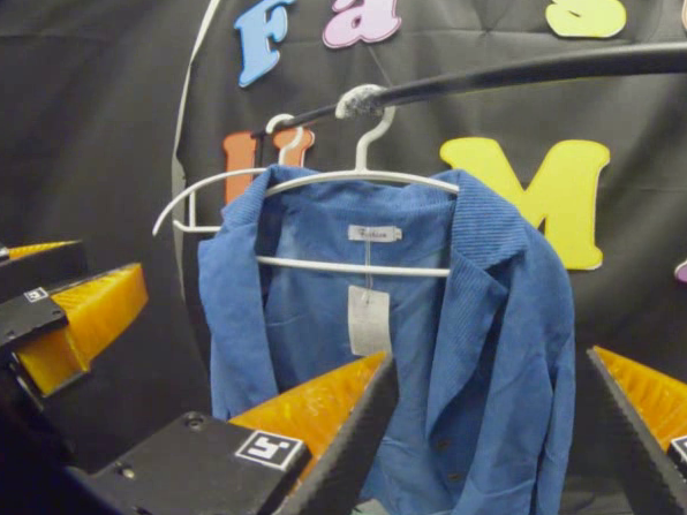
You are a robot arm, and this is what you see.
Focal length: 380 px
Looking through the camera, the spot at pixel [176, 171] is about 109.3 centimetres away.
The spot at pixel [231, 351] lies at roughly 39.3 centimetres from the camera.
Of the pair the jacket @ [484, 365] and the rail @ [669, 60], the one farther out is the jacket.
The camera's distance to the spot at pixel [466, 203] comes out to 30.3 centimetres.
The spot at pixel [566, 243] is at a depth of 64.5 centimetres.
